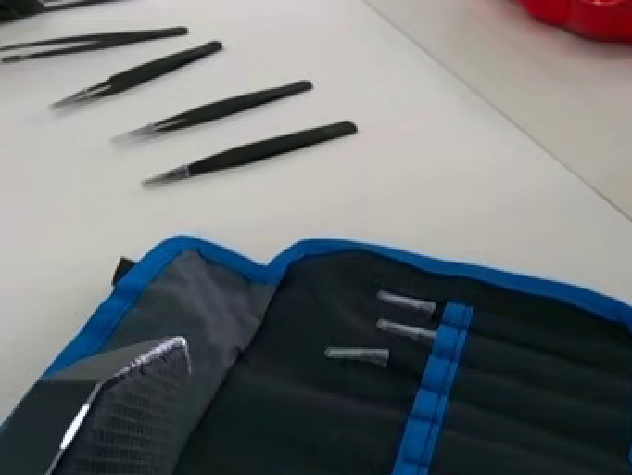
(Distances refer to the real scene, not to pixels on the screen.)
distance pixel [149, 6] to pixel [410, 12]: 19 cm.
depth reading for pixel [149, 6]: 55 cm.
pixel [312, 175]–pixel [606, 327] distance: 17 cm.
